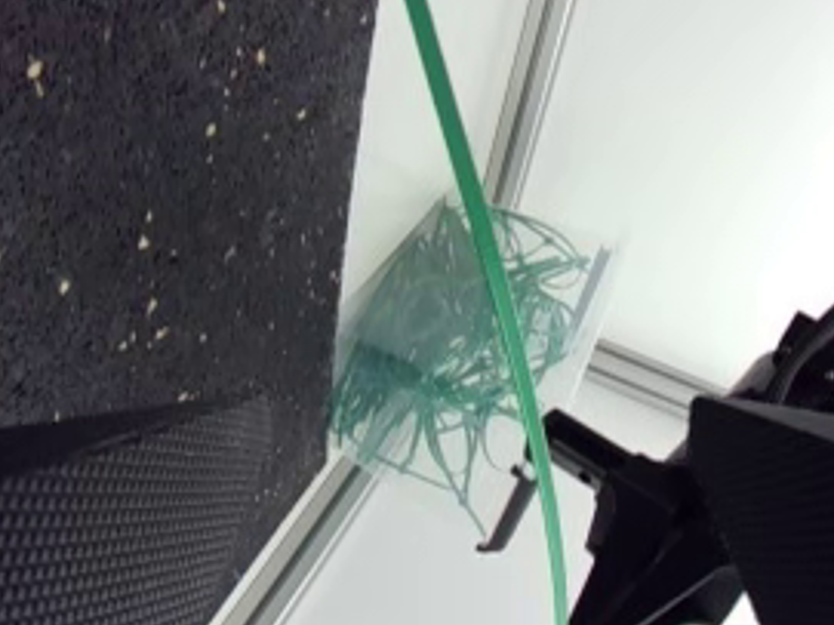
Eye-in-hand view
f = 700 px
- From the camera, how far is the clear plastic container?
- approximately 0.485 m
